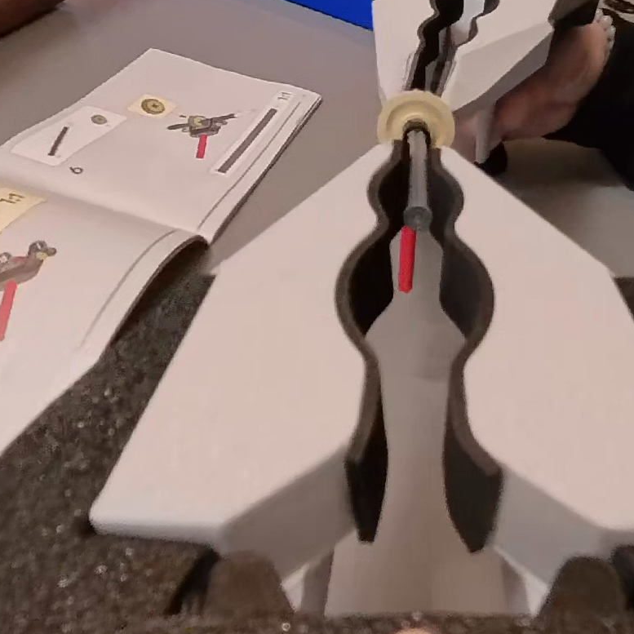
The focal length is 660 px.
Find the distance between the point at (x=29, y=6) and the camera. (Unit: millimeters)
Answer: 382 mm.
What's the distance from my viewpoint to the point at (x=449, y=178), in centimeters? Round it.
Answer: 12 cm.
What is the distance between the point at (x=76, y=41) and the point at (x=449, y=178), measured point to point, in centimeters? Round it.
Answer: 34 cm.
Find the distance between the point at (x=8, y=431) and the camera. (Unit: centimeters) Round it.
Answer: 22 cm.
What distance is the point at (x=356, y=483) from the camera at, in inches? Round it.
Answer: 3 in.
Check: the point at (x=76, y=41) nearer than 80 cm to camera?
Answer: Yes.
